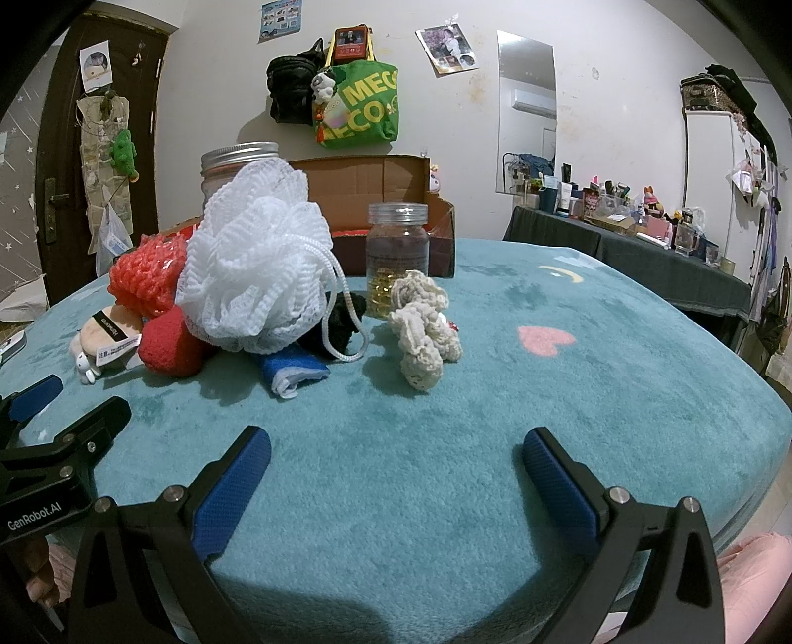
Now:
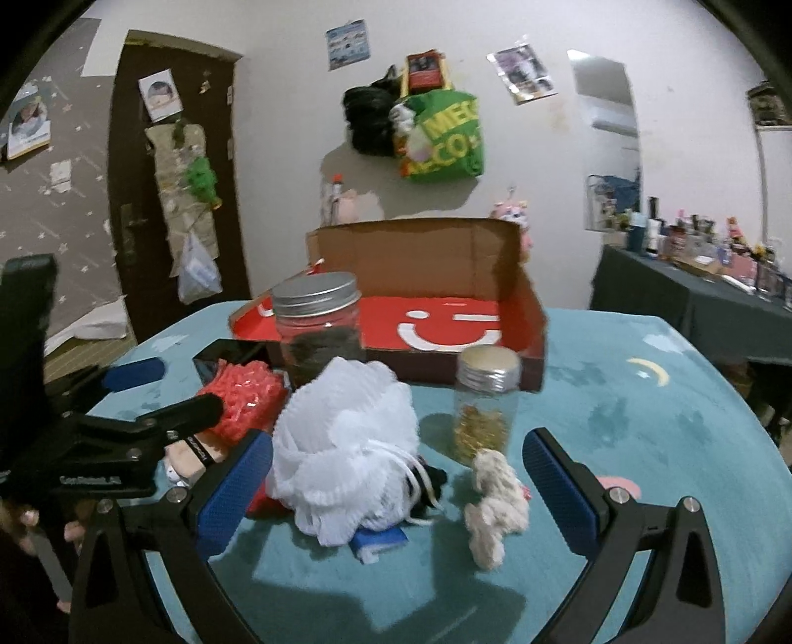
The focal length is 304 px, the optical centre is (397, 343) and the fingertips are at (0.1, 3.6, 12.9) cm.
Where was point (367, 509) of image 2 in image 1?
[281, 287]
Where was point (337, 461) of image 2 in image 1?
[253, 235]
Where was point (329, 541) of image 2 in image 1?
[237, 331]
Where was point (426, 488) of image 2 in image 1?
[343, 297]
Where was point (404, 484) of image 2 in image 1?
[320, 282]
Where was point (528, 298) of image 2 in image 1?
[434, 199]
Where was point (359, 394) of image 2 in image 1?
[279, 191]
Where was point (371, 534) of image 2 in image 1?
[287, 356]
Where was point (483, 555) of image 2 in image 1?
[419, 370]
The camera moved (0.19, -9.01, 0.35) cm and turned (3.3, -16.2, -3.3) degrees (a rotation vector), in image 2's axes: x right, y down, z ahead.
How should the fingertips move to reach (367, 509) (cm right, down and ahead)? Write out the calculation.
Match in image 1: (281, 287)
Lens distortion: too large to triangulate
Depth ≈ 12.0 cm
Right of the camera ≈ -1.3 cm
Down from the camera ≈ 7.3 cm
From the fingertips = (right, down, depth) - fingertips = (-1.3, 7.3, 12.0) - (0.1, 3.6, 12.9) = (-1.4, 3.7, -0.9) cm
Would the fingertips close on that exact spot? no
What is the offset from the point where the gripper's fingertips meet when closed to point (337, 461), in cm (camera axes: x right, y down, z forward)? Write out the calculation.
Match in image 1: (253, 235)
Lens distortion: too large to triangulate
Depth ≈ 11.6 cm
Right of the camera ≈ -2.4 cm
Down from the camera ≈ 4.8 cm
From the fingertips = (right, down, depth) - fingertips = (-2.4, 4.8, 11.6) - (0.1, 3.6, 12.9) = (-2.5, 1.2, -1.3) cm
Would the fingertips close on that exact spot? maybe
